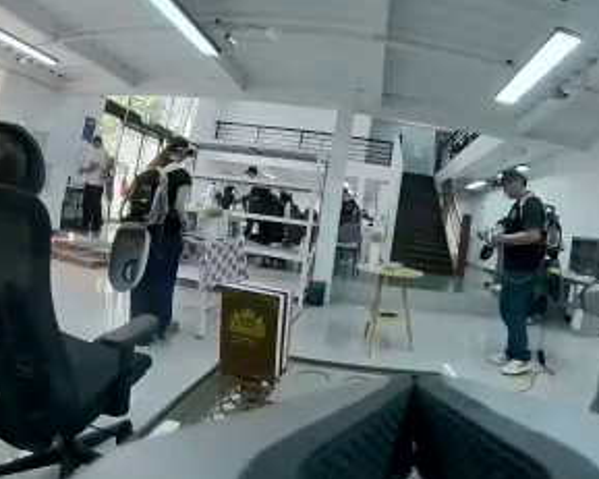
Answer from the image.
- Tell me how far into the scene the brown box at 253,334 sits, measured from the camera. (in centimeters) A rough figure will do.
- Roughly 77 centimeters.
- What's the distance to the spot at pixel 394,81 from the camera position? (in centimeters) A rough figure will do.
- Roughly 334 centimeters.
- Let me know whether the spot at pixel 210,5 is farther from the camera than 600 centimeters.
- No.
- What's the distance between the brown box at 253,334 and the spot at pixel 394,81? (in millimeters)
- Roughly 3520 millimeters.
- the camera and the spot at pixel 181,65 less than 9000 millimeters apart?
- Yes.
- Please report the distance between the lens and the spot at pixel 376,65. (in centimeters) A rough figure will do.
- Roughly 290 centimeters.
